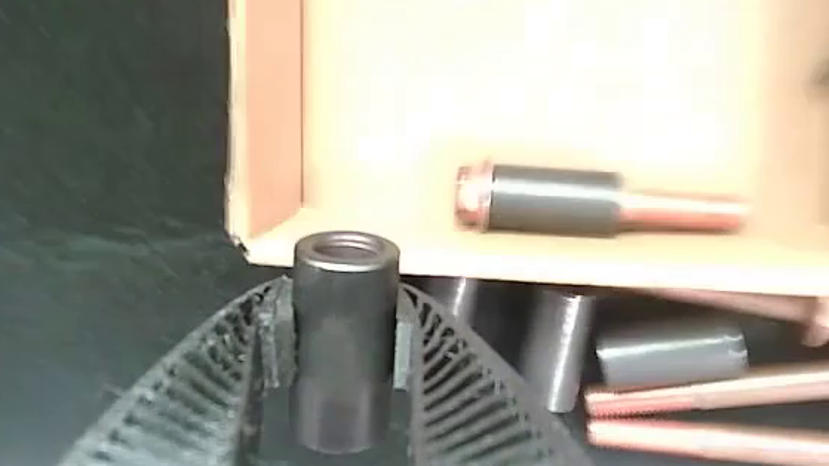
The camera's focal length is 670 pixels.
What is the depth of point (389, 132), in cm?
22.5
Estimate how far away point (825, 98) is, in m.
0.189
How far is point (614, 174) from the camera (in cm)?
19.5
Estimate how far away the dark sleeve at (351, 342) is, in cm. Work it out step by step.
Real size ≈ 1.8 cm
Endpoints: (299, 340), (395, 344)
Apparent size = √((395 − 299)² + (344 − 340)²) = 96 px
Depth = focal length × real size / apparent size = 670 × 1.8 / 96 = 12.6 cm
